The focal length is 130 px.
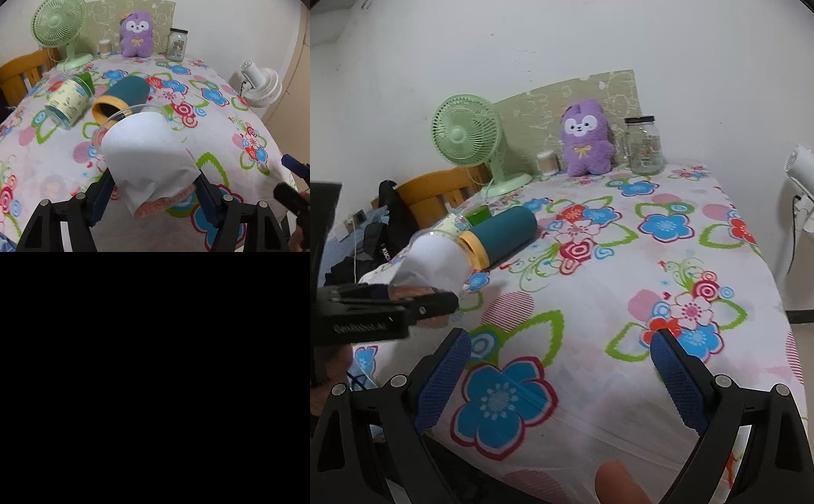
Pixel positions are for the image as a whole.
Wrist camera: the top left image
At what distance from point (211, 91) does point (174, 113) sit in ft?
0.540

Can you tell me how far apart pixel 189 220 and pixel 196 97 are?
0.264 m

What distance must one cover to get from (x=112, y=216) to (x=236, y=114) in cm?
32.2

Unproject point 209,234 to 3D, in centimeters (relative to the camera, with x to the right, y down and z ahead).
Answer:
(6.6, 12.6, 10.9)

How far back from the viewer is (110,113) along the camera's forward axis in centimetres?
21.5

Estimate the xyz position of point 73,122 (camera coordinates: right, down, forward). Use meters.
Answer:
(-0.139, -0.009, 0.197)

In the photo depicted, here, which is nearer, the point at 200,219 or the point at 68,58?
the point at 200,219

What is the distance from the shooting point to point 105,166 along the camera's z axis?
0.164 metres

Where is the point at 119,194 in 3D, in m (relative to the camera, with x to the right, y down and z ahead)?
(-0.043, 0.081, 0.140)

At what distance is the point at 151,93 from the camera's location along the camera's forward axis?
29.6 cm

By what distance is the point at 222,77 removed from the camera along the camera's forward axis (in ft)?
2.416

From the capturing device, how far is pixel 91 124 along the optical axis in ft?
0.705

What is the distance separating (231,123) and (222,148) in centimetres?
8.3

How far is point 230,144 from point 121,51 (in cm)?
60.4

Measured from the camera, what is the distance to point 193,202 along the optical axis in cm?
14.0

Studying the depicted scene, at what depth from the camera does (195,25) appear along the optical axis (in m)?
0.502

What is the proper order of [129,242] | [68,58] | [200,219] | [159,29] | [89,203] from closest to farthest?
[89,203] → [129,242] → [200,219] → [68,58] → [159,29]

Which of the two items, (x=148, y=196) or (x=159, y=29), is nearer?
(x=148, y=196)

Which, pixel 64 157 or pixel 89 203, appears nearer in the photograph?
pixel 89 203

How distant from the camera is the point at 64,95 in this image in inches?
6.89

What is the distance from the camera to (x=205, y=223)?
120 millimetres

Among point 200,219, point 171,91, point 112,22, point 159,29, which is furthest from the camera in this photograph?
point 159,29

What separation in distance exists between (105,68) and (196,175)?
434 mm
